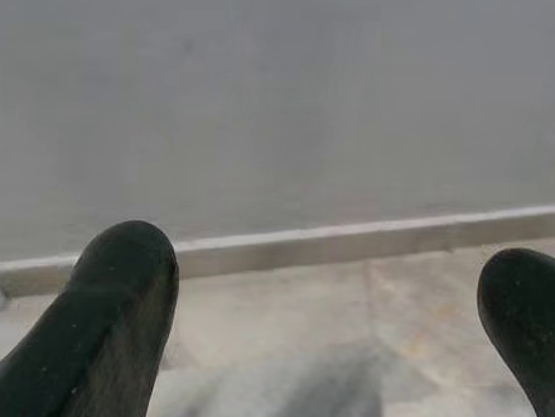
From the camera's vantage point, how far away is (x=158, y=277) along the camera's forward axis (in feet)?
0.293

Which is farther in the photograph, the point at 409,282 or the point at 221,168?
the point at 409,282

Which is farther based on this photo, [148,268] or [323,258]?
[323,258]

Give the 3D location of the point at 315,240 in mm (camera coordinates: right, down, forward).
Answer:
(69, 58, 909)

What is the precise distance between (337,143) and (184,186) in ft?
0.792

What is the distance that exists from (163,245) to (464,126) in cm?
78.1

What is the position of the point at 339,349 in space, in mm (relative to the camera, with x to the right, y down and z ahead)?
(106, 237, 842)

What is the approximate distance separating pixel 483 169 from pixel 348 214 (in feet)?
0.798

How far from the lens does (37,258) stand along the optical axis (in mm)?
840

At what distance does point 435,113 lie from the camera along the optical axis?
2.537 ft

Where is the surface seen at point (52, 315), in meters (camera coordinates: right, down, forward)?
(-0.030, 0.014, 0.069)

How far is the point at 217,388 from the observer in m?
0.793

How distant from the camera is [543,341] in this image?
7.8 centimetres

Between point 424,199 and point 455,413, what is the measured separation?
0.363 m

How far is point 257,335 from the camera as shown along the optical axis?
85.3cm

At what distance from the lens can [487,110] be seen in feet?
2.576

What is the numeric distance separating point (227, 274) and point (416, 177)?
376 millimetres

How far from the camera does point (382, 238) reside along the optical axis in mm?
934

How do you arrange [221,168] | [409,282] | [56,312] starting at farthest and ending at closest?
[409,282]
[221,168]
[56,312]

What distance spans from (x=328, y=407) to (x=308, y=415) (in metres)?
0.034

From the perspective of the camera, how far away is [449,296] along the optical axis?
92.0cm

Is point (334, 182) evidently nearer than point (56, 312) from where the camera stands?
No

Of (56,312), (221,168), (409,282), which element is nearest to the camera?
(56,312)
